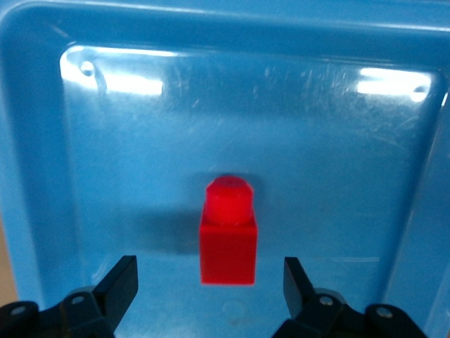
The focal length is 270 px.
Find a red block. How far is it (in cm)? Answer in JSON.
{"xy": [228, 239], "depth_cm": 14.2}
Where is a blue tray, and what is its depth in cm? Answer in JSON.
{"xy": [105, 176], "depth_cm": 16.4}
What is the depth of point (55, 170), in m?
0.153
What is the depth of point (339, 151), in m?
0.161
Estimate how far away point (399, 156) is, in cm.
16.3
